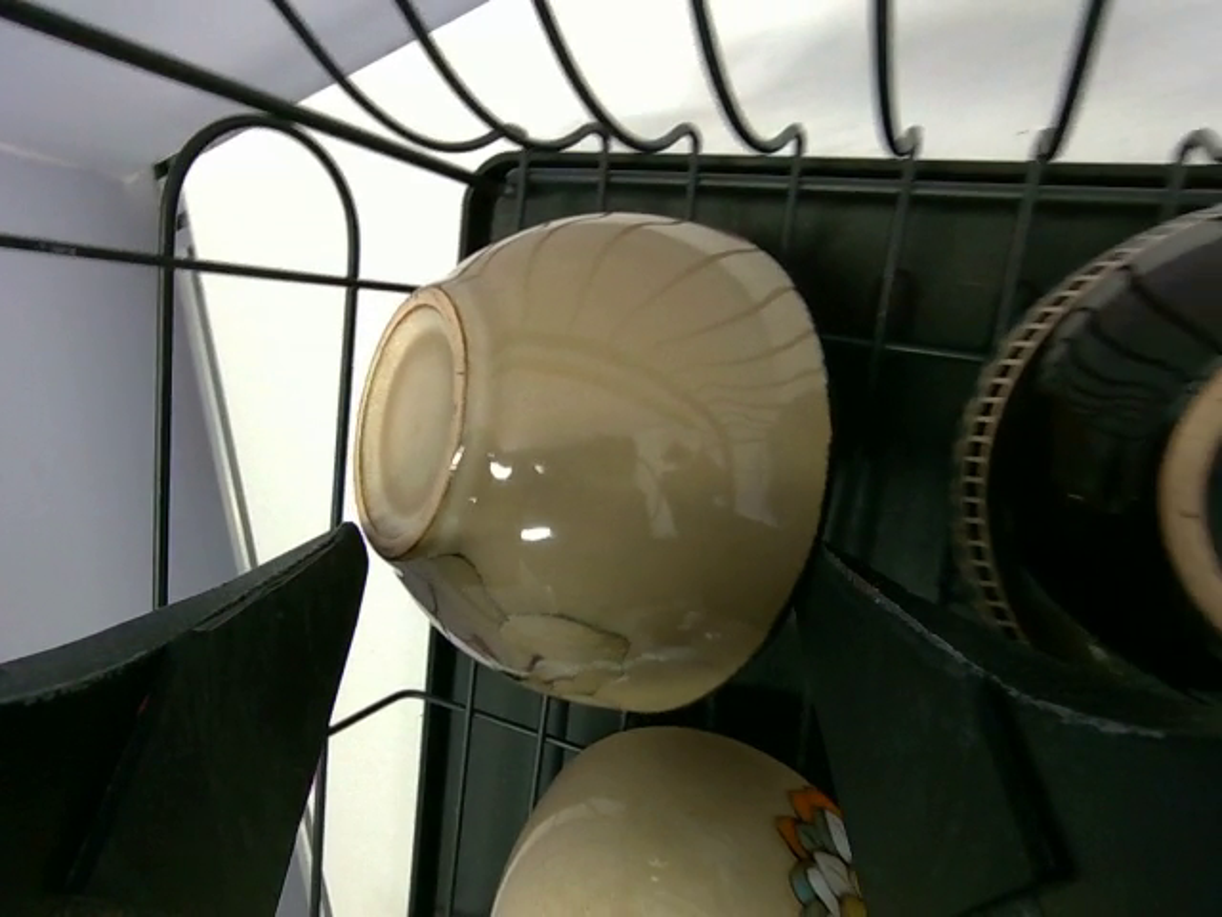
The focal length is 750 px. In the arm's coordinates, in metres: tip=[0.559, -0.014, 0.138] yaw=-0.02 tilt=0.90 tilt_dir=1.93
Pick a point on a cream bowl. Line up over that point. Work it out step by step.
Cream bowl: pixel (611, 459)
Spot straight below the gripper: (578, 552)
Error right in the image ~ 0.020 m
Error up in the image ~ 0.020 m
Image right, in the arm's axes = (cos(yaw), sin(yaw)) = (cos(-0.02), sin(-0.02)) = (1.000, -0.020)
Image up, in the arm's axes = (-sin(yaw), cos(yaw)) = (0.020, 1.000)
Move = error right * image right + error up * image up = 0.020 * (1.000, -0.020) + 0.020 * (0.020, 1.000) = (0.020, 0.020) m
Goal = tip + move = (0.559, -0.014) + (0.020, 0.020) = (0.579, 0.006) m
Distance to move = sqrt(0.020**2 + 0.020**2) = 0.028 m
Already lined up (within 0.02 m)? 0.028 >= 0.02, so no
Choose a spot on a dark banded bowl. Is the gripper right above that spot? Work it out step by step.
Dark banded bowl: pixel (1108, 478)
Spot straight below the gripper: (578, 552)
Error right in the image ~ 0.089 m
Error up in the image ~ 0.019 m
Image right, in the arm's axes = (cos(yaw), sin(yaw)) = (cos(-0.02), sin(-0.02)) = (1.000, -0.020)
Image up, in the arm's axes = (-sin(yaw), cos(yaw)) = (0.020, 1.000)
Move = error right * image right + error up * image up = 0.089 * (1.000, -0.020) + 0.019 * (0.020, 1.000) = (0.089, 0.017) m
Goal = tip + move = (0.559, -0.014) + (0.089, 0.017) = (0.648, 0.003) m
Distance to move = sqrt(0.089**2 + 0.017**2) = 0.091 m
Lined up (within 0.02 m)? 0.091 >= 0.02, so no
